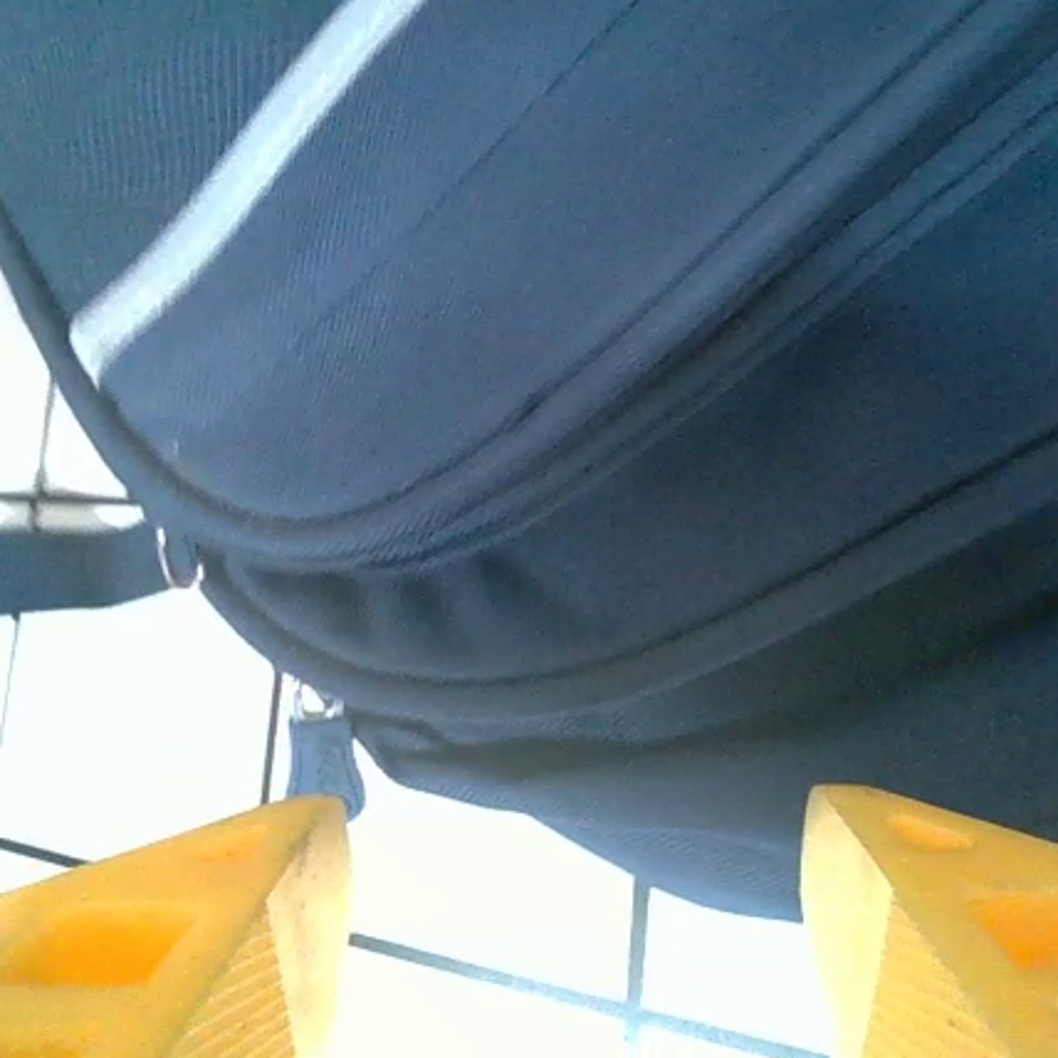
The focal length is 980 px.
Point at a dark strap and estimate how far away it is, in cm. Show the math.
Location: (6, 572)
Edges: (49, 532), (55, 608)
Size in the image = √((55 - 49)² + (608 - 532)²) = 76 px
Actual size ≈ 2.3 cm
Distance = focal length · actual size / size in the image = 980 · 2.3 / 76 = 29.7 cm
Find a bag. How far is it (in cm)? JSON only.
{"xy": [720, 347], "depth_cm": 10.3}
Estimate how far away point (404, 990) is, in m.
0.217
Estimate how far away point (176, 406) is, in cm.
12.8
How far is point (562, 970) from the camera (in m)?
0.203
